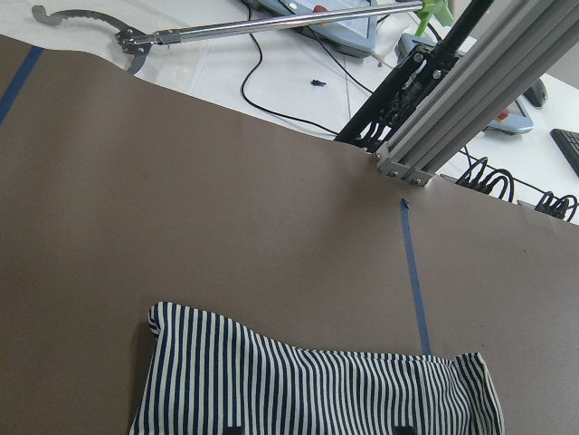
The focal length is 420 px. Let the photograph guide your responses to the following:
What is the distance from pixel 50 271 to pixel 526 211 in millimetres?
579

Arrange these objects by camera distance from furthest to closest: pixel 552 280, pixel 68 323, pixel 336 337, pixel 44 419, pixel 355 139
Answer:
pixel 355 139 → pixel 552 280 → pixel 336 337 → pixel 68 323 → pixel 44 419

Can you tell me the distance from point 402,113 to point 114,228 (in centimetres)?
39.1

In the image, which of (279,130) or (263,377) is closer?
(263,377)

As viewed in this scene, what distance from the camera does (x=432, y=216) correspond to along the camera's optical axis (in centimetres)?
49.8

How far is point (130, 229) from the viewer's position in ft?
1.105

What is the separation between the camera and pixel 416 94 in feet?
1.737

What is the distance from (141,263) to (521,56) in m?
0.364

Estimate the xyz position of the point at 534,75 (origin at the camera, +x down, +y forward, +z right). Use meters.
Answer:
(-0.130, 0.379, 0.221)

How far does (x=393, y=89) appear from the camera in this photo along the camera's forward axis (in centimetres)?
53.8

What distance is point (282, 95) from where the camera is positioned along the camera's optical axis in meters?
0.679

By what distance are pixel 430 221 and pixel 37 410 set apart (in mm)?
412

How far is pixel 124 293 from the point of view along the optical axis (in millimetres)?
310

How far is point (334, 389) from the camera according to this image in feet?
1.087

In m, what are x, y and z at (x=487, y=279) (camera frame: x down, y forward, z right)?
(0.068, 0.479, 0.225)

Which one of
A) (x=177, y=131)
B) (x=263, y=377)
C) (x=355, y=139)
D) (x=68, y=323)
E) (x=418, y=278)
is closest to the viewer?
(x=68, y=323)

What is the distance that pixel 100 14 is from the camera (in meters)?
0.579

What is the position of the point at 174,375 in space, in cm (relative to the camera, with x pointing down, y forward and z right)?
(10.7, 28.9, -8.0)

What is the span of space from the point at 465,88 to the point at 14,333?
16.25 inches

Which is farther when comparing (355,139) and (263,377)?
(355,139)

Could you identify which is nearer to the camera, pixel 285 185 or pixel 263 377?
pixel 263 377

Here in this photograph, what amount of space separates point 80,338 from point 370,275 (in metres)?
0.256

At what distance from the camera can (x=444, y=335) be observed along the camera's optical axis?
1.351ft
